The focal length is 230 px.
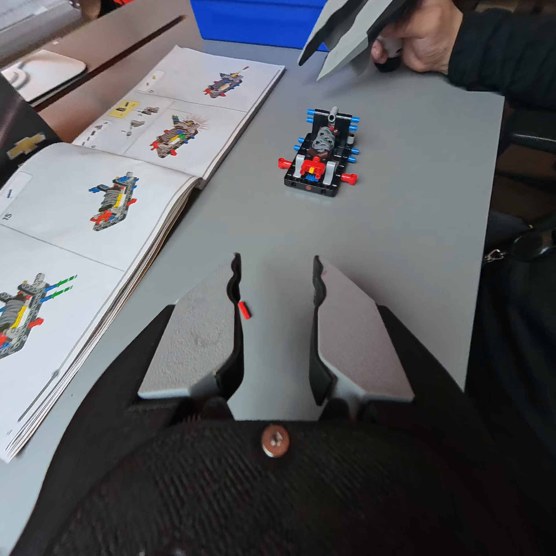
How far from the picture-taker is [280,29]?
14.83 inches

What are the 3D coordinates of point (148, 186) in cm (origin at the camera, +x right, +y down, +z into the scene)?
(-13.6, -9.6, 24.4)

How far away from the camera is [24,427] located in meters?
0.157

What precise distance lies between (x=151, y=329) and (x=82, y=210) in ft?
0.779

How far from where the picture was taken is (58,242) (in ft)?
0.732

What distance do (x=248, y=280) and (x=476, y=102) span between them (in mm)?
390

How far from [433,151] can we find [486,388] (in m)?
0.255

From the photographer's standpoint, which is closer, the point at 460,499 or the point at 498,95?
the point at 460,499

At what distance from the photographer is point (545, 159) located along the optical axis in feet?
3.624

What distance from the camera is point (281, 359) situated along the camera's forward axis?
0.573 ft

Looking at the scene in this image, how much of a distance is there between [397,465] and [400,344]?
0.124 feet

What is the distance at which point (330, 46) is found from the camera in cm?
30.8

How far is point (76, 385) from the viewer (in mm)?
171

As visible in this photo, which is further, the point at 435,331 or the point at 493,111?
the point at 493,111

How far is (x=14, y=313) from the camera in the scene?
0.638ft

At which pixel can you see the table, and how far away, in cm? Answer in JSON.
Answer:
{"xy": [391, 270], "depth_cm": 20.5}

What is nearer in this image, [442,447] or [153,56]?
[442,447]

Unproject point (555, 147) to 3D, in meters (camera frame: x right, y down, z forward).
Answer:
(0.360, -0.168, 0.302)

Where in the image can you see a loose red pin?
(244, 310)
